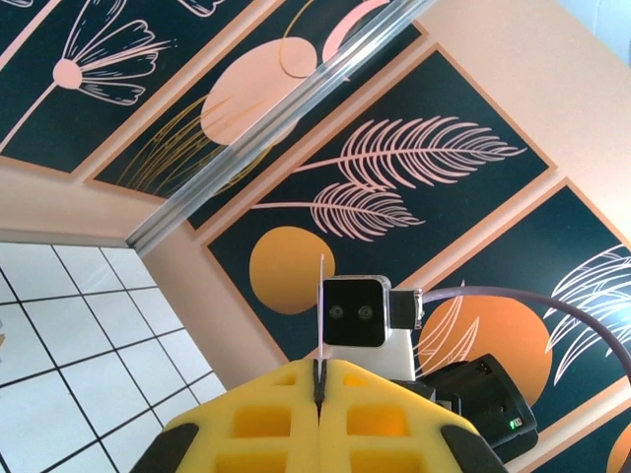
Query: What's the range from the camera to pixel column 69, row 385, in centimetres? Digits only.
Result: 47.0
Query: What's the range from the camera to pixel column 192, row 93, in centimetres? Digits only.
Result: 59.4
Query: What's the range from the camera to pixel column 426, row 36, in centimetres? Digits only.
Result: 75.3
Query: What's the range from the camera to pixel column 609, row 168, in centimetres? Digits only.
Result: 67.1
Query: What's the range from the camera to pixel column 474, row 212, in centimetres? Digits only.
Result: 71.6
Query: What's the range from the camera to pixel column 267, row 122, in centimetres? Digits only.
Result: 79.6
